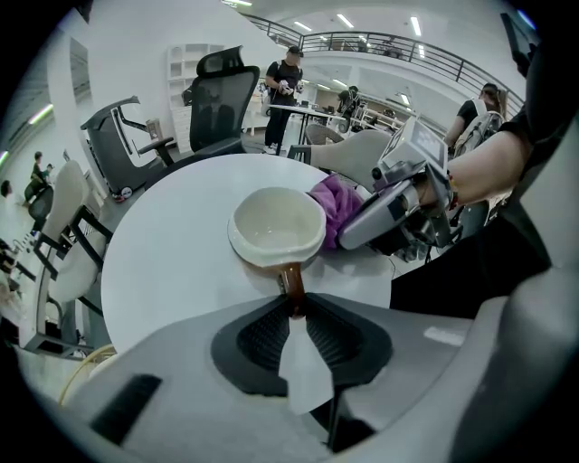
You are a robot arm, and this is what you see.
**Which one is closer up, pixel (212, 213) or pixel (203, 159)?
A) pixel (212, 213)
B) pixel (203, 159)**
A

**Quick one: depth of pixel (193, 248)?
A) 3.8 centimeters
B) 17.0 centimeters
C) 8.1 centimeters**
B

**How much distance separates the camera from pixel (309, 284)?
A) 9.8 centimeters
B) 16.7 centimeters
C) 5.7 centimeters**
B

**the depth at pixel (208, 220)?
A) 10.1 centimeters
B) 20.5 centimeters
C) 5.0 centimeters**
B

